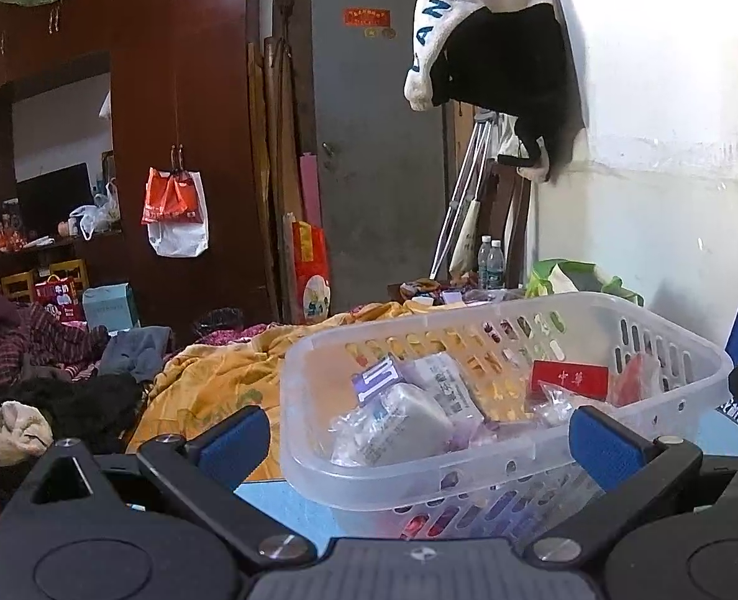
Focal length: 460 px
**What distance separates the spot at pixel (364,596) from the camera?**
Close to 51 millimeters.

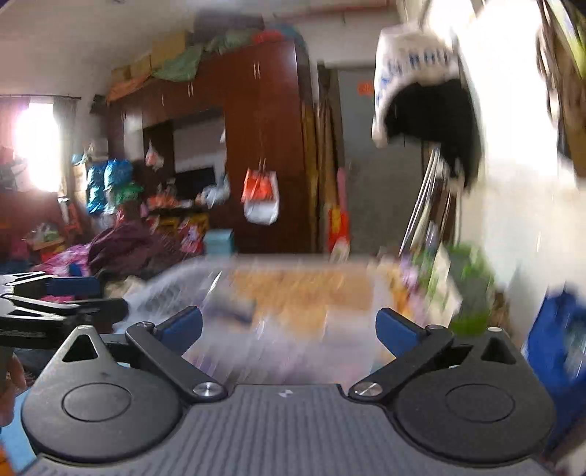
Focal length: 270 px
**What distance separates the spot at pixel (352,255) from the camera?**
Close to 2686 millimeters.

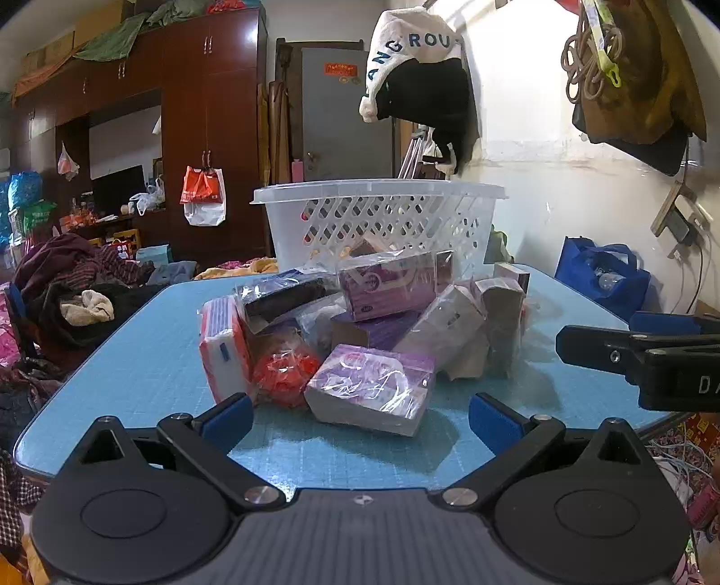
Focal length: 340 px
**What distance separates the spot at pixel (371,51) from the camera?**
Close to 1100 millimeters.

